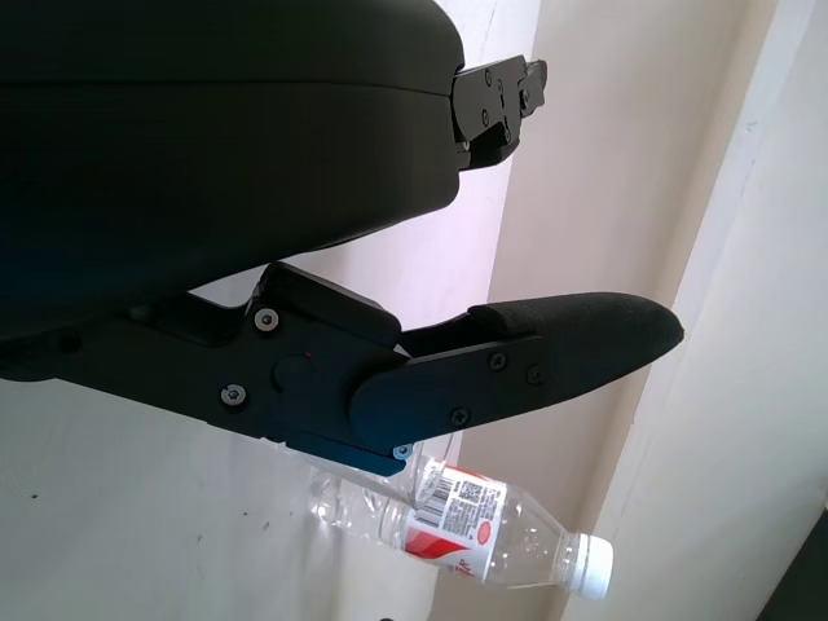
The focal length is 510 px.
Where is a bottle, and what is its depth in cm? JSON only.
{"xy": [479, 527], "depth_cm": 23.5}
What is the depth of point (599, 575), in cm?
22.5
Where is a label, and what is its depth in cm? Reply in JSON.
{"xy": [453, 531], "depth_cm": 23.6}
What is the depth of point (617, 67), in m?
0.472
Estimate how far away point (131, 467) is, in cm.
14.8
